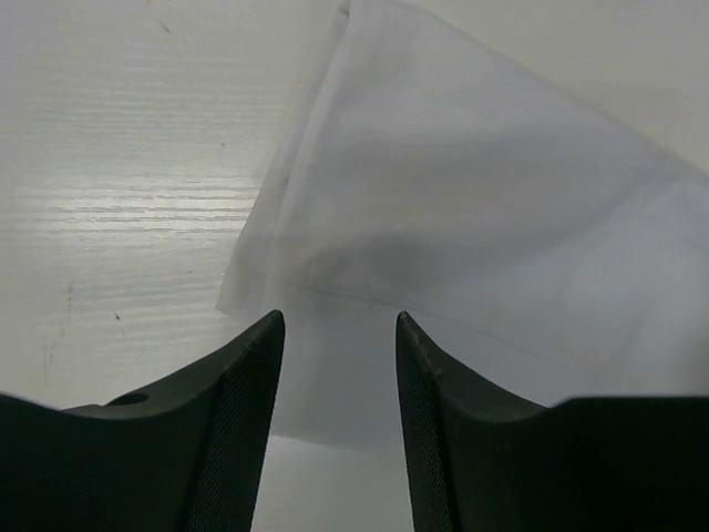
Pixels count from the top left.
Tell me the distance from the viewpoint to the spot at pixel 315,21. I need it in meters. Depth: 0.191m.
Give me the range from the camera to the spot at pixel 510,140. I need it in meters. Around 0.211m.
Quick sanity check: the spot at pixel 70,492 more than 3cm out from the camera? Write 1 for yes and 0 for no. 1
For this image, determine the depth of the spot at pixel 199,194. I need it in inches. I'd estimate 7.7in.
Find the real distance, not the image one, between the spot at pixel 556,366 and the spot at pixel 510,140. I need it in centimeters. It's about 12.0cm.
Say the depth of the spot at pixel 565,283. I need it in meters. Roughly 0.224m from the viewpoint.
